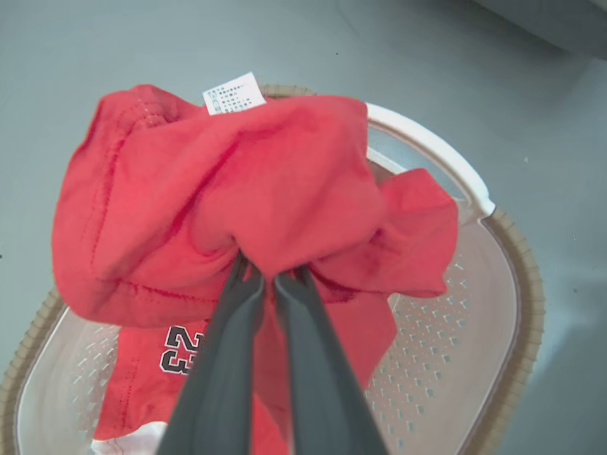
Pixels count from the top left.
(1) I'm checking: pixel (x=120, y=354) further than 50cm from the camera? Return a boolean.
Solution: false
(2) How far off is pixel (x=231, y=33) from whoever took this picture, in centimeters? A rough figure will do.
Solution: It's about 36cm away.
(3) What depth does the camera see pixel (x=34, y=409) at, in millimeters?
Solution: 177mm.
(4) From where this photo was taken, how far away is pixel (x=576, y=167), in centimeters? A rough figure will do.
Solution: Around 34cm.
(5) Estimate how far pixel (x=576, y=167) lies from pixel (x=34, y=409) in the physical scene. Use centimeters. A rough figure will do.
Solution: Close to 52cm.
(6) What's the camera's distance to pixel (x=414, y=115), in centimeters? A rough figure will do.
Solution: About 35cm.
